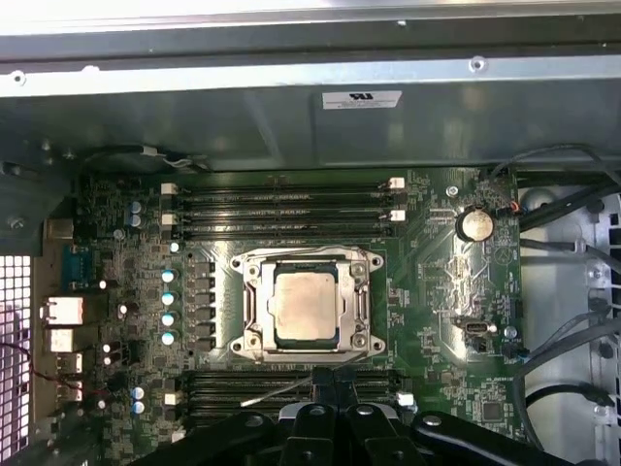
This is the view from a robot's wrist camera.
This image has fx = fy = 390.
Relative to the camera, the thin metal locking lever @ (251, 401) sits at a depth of 25.3 cm.
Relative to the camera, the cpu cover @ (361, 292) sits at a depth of 25.1 cm.
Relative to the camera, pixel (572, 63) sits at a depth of 11.0 cm.
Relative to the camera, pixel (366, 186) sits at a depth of 25.7 cm.
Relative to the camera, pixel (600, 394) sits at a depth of 25.6 cm.
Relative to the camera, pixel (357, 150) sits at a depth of 22.6 cm.
